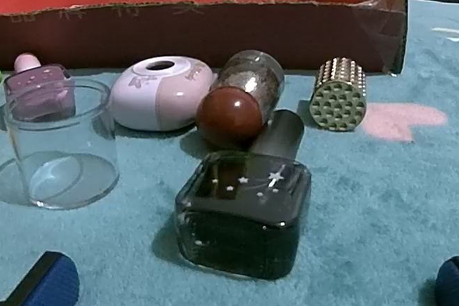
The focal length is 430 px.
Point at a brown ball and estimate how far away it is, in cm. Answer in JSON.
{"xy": [230, 117], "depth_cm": 16.1}
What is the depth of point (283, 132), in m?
0.155
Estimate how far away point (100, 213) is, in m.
0.133
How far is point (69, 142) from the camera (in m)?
0.127
